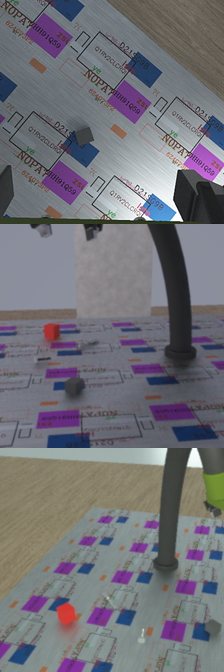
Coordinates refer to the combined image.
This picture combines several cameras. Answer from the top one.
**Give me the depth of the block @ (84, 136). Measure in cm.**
About 42.4cm

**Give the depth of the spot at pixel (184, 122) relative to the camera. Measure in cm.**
About 48.1cm

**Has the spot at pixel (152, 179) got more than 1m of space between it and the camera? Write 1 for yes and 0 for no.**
0

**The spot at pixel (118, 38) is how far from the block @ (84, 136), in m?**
About 0.219m

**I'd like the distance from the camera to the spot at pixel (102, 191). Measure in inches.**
About 17.9in

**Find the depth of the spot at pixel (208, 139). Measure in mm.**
About 490mm

